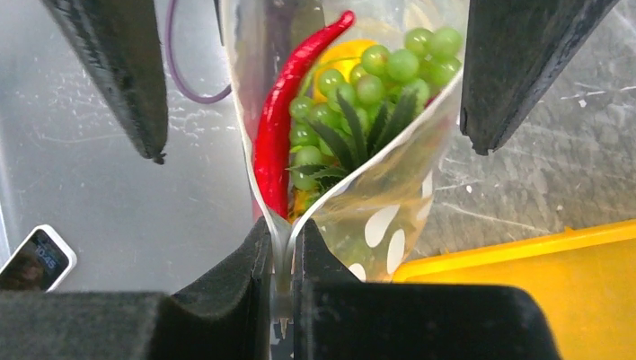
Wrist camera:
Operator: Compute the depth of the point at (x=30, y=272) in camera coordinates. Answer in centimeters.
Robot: The camera is 53.9 cm from the point at (x=30, y=272).
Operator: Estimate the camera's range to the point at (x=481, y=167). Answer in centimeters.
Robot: Depth: 43.4 cm.
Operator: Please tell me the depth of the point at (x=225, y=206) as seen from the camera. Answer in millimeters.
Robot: About 486 mm.
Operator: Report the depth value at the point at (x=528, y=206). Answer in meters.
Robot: Depth: 0.430 m.
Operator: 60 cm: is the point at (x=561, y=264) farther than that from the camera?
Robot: no
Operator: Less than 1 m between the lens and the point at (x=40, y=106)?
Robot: yes
